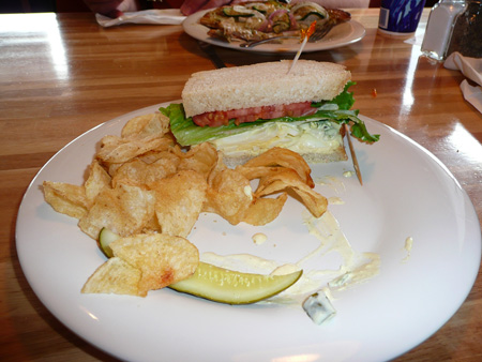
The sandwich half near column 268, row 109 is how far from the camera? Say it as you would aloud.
Four hundred thirty millimetres
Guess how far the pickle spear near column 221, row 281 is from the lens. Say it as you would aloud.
Three hundred eight millimetres
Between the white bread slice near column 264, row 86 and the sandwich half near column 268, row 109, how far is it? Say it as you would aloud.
Twenty-one millimetres
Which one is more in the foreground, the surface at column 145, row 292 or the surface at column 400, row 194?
The surface at column 145, row 292
